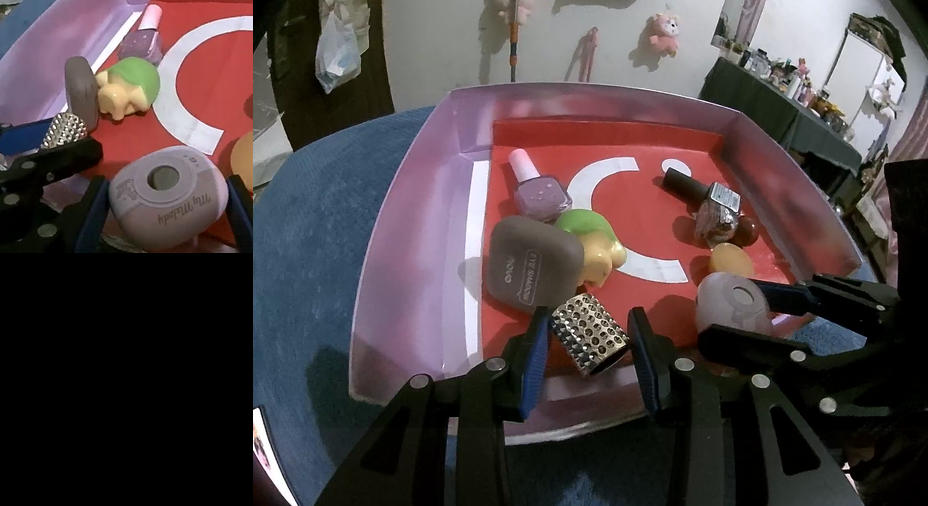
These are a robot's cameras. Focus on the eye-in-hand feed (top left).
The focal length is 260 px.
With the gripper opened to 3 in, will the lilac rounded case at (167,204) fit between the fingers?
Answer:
yes
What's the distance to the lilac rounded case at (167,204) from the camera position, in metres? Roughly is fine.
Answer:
0.10 m
